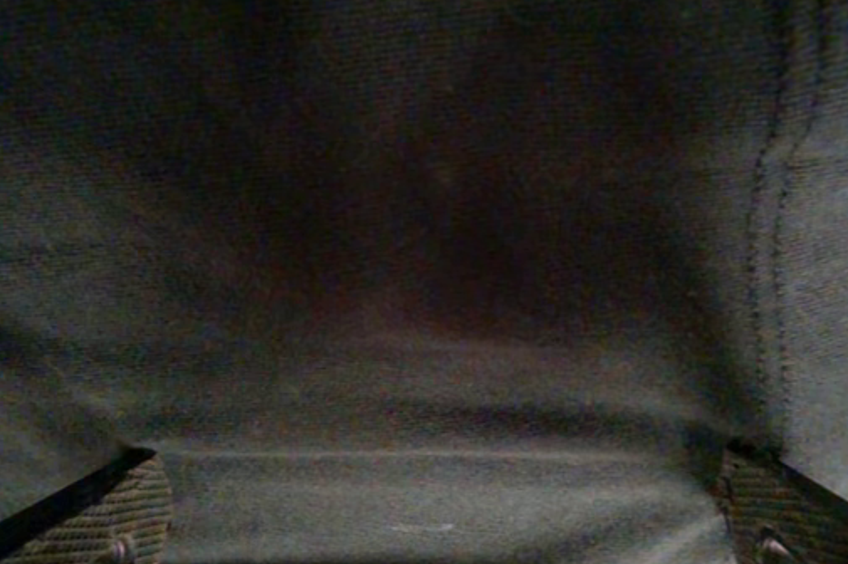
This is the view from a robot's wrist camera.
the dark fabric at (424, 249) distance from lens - 8 centimetres.
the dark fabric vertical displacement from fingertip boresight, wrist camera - Up 4 centimetres.
